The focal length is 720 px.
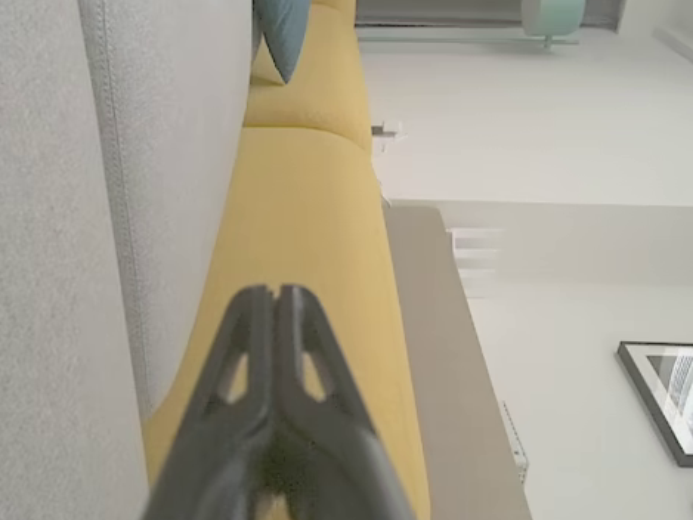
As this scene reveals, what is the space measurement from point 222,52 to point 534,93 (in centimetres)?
223.3

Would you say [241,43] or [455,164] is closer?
[241,43]

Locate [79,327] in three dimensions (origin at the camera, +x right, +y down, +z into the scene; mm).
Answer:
(-142, 36, 373)

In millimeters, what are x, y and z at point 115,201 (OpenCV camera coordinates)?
(-214, -55, 654)

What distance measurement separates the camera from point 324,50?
2.283m

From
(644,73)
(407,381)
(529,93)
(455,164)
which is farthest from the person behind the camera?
(644,73)

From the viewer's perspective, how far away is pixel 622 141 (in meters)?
2.637

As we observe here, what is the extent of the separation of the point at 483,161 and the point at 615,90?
1.012 meters

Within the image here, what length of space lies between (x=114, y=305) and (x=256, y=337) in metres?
0.403

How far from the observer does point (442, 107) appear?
2.845 metres

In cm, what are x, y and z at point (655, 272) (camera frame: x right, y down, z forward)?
(94.6, 3.7, 233.2)

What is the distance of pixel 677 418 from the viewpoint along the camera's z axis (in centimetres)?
181.6

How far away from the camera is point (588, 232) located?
224.3 centimetres

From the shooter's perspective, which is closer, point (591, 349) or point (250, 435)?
point (250, 435)

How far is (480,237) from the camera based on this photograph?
2209mm

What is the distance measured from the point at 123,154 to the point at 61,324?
32.4 centimetres

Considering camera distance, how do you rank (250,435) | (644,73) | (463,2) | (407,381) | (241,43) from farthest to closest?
(463,2)
(644,73)
(241,43)
(407,381)
(250,435)

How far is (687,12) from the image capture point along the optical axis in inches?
148.95

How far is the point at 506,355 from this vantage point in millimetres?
2006

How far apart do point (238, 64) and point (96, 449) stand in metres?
0.964

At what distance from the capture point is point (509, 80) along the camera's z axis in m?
3.133

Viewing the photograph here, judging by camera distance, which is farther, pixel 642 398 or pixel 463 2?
pixel 463 2

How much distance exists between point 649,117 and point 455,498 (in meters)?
2.104
